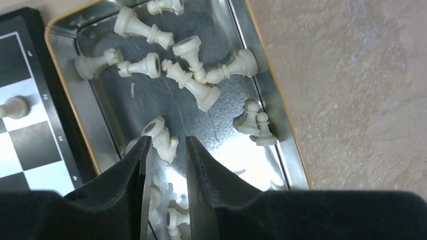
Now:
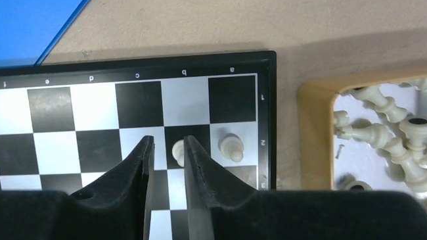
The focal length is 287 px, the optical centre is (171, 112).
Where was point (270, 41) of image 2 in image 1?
[35, 0]
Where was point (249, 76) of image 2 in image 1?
[11, 36]
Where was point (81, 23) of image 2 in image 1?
out of view
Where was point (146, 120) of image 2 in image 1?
out of view
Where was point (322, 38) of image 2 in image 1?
out of view
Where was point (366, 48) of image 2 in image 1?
out of view
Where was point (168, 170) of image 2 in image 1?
out of view
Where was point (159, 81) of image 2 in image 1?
out of view
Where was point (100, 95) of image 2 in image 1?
out of view
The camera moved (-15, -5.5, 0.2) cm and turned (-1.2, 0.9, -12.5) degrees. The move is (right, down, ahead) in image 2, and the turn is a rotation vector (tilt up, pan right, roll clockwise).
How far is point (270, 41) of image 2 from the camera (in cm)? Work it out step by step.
In image 1: (35, 0)
Lens distortion: small
Corrected for the turn = (35, 0) rotated by (1.2, -0.9, 12.5) degrees = (57, -36)
Disparity in x = 57 − 270 = -213 px
Pixels from centre = 57 − 171 = -114 px
Depth = (focal length × move right − pixels from centre × move ahead) / disparity = (287 × (-15) − (-114) × 0.2) / (-213) = (-4305 − (-22.8)) / (-213) = -4282.2 / (-213) = 20.1 cm
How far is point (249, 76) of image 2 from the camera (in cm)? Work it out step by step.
In image 1: (11, 36)
Lens distortion: small
Corrected for the turn = (11, 36) rotated by (1.2, -0.9, 12.5) degrees = (25, -5)
Disparity in x = 25 − 249 = -224 px
Pixels from centre = 25 − 171 = -146 px
Depth = (focal length × move right − pixels from centre × move ahead) / disparity = (287 × (-15) − (-146) × 0.2) / (-224) = (-4305 − (-29.2)) / (-224) = -4275.8 / (-224) = 19.1 cm
